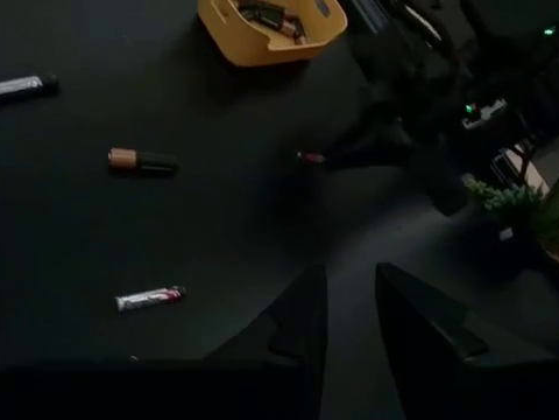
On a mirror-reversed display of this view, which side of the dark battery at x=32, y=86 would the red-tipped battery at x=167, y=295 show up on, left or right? left
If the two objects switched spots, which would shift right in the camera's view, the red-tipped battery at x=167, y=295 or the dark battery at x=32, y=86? the dark battery
